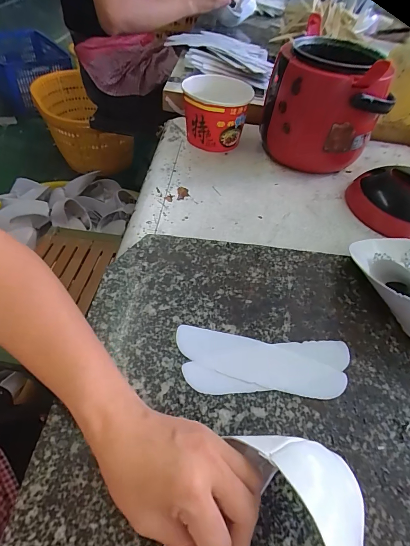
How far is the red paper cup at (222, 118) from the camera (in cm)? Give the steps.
Edges: (217, 74), (217, 152)
True size ≈ 14.1 cm
Size in pixels = 152 − 74 = 78 px
Focal length ≈ 330 px
Distance from the camera = focal length × true size ÷ size in pixels = 330 × 14.1 ÷ 78 = 59.7 cm
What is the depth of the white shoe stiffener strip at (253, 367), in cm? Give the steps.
Edges: (176, 344), (349, 362)
True size ≈ 16.3 cm
Size in pixels = √((349 − 176)² + (362 − 344)²) = 174 px
Distance from the camera = focal length × true size ÷ size in pixels = 330 × 16.3 ÷ 174 = 30.9 cm
